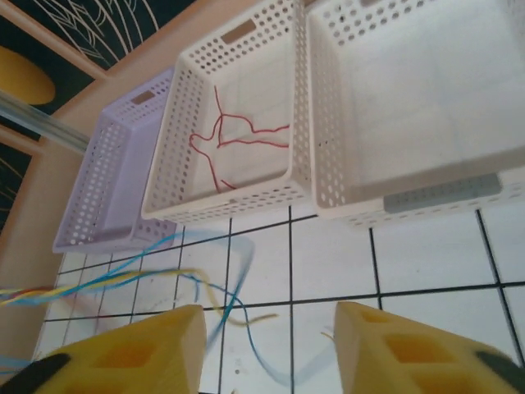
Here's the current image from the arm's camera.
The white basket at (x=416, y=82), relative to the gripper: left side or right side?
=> Right.
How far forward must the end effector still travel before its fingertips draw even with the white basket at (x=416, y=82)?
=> Approx. 13.1 inches.
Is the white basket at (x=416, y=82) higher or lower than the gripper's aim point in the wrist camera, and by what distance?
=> 1.1 inches up.
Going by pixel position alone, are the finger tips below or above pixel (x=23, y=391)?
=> Above.
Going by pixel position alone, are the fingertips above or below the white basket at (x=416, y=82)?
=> Below.
